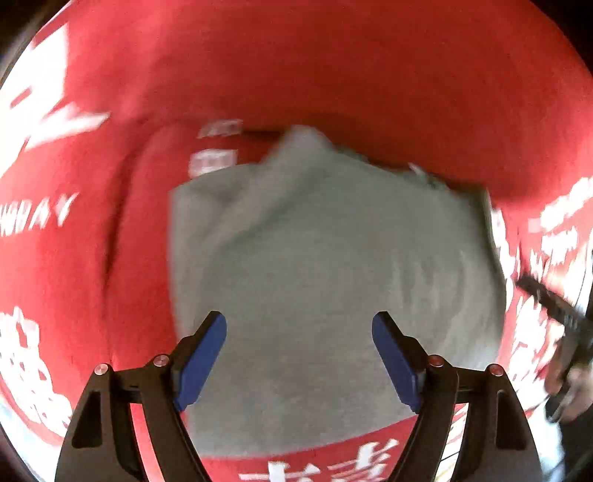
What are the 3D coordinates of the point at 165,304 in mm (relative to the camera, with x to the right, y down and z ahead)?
(-106, 42, 160)

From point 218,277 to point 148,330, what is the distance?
8.1cm

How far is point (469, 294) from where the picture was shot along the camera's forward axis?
0.726 feet

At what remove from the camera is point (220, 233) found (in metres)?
0.168

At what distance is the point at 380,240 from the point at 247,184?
0.411 ft

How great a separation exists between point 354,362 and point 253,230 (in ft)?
0.451

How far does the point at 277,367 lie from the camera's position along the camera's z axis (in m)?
0.159

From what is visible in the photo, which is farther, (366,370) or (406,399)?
(366,370)

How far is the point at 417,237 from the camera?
21.0cm

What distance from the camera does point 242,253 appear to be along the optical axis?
0.167 meters

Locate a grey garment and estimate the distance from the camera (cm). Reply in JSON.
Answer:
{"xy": [326, 282], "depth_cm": 17.7}

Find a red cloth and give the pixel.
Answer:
[297,67]

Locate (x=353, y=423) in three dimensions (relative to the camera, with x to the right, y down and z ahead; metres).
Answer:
(0.052, 0.161, 0.167)

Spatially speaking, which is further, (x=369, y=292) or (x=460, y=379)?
(x=369, y=292)

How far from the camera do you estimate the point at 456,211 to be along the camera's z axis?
0.749 feet

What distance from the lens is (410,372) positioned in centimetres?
6.7

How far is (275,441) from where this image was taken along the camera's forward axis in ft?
0.480

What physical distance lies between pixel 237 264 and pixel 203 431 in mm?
146
